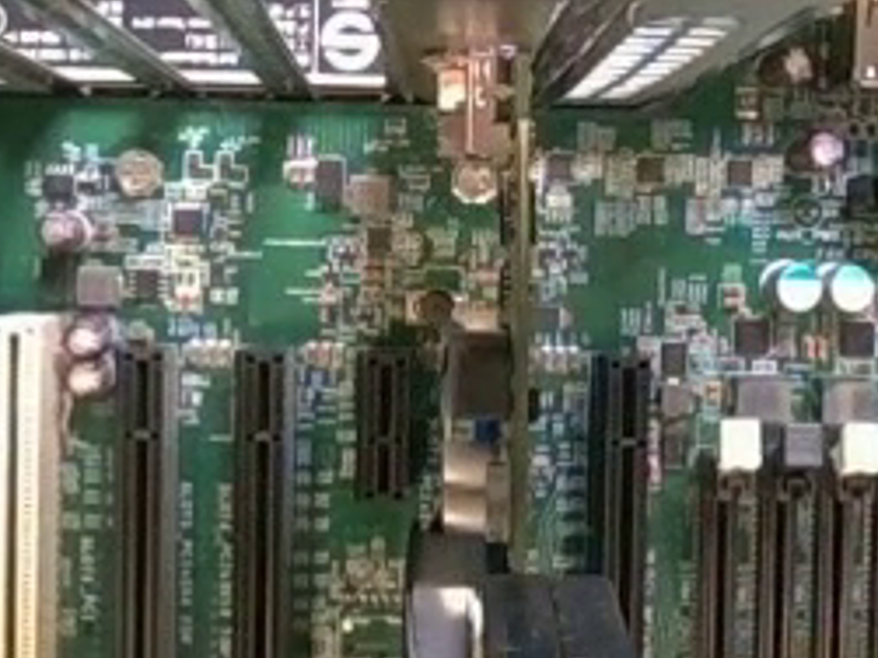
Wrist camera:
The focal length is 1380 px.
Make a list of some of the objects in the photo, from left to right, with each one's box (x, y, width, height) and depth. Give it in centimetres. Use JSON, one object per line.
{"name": "black memory slot", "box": [353, 346, 63, 154], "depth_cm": 23.7}
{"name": "black memory slot", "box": [588, 354, 66, 304], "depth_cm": 23.6}

